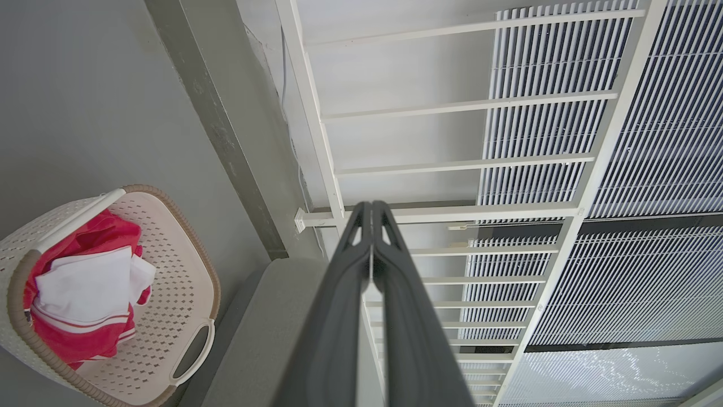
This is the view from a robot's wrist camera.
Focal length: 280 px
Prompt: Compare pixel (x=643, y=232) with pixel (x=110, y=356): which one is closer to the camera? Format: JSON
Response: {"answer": "pixel (x=110, y=356)"}

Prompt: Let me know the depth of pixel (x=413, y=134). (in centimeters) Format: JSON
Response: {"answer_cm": 103.9}

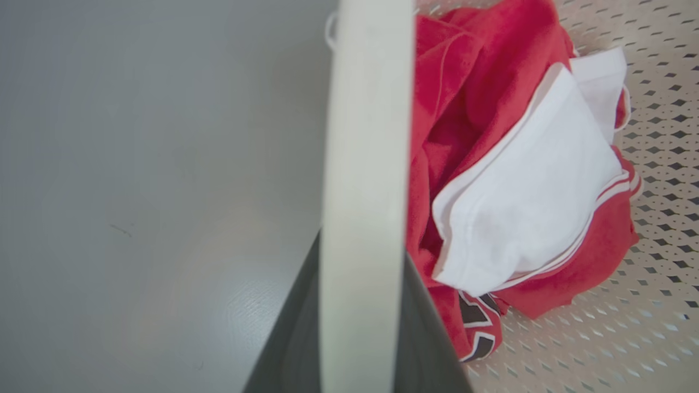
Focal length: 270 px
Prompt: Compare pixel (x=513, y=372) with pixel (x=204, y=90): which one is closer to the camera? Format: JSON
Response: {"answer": "pixel (x=513, y=372)"}

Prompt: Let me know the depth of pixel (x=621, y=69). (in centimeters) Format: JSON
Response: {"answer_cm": 14.5}

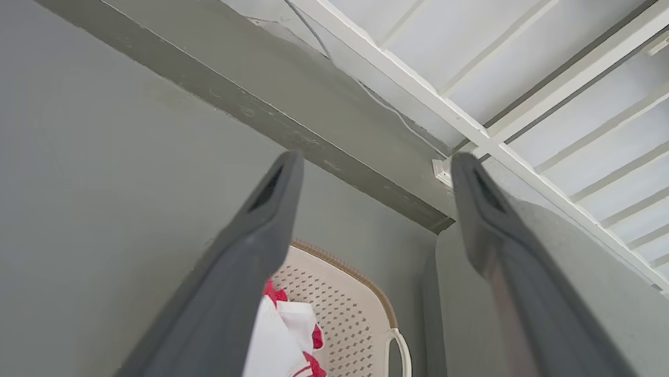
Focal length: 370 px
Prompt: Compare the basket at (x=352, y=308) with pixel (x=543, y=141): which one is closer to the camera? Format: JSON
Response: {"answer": "basket at (x=352, y=308)"}

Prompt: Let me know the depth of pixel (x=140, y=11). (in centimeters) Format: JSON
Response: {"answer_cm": 65.0}

